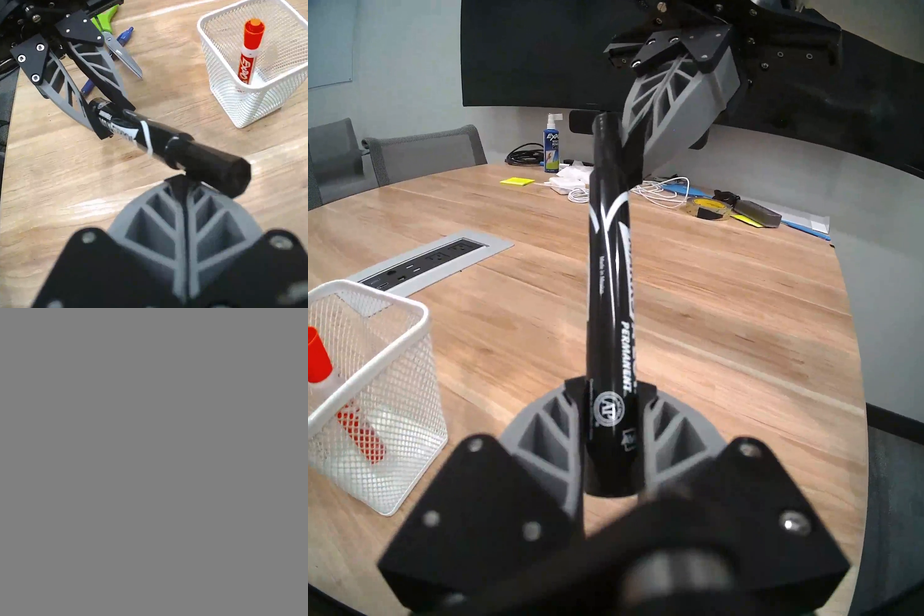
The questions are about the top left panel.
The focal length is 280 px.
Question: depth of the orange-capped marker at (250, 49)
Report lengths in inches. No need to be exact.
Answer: 9 in

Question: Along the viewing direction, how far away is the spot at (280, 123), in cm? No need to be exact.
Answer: 31 cm

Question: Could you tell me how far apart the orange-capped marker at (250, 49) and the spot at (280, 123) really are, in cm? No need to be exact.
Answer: 11 cm

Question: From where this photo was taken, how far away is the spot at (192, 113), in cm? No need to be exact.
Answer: 33 cm

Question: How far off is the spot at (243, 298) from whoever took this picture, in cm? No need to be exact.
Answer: 6 cm

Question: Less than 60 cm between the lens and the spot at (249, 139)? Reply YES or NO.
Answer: YES

